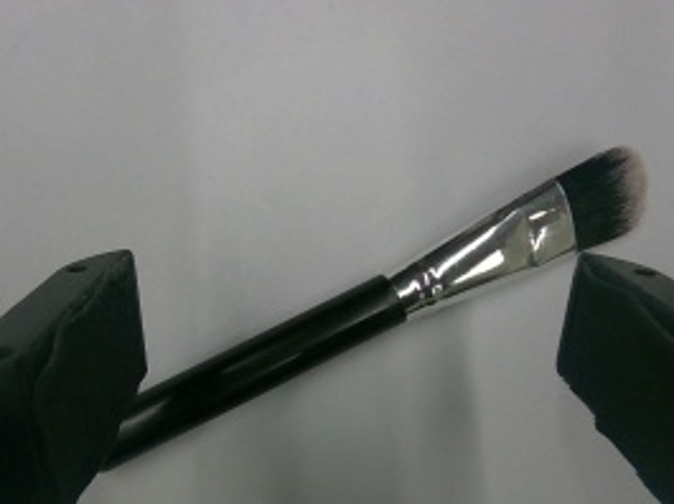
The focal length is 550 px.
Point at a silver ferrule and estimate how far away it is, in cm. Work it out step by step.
Pixel: (520, 238)
Endpoints: (472, 227), (500, 283)
Size in pixels = √((500 - 472)² + (283 - 227)²) = 63 px
Actual size ≈ 1.5 cm
Depth = focal length × actual size / size in pixels = 550 × 1.5 / 63 = 13.1 cm
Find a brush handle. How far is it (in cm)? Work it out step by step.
Pixel: (230, 378)
Endpoints: (234, 346), (258, 394)
Size in pixels = √((258 - 234)² + (394 - 346)²) = 54 px
Actual size ≈ 1.1 cm
Depth = focal length × actual size / size in pixels = 550 × 1.1 / 54 = 11.2 cm
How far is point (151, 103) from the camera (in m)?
0.128
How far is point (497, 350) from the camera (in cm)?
12.9
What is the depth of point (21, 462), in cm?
7.0
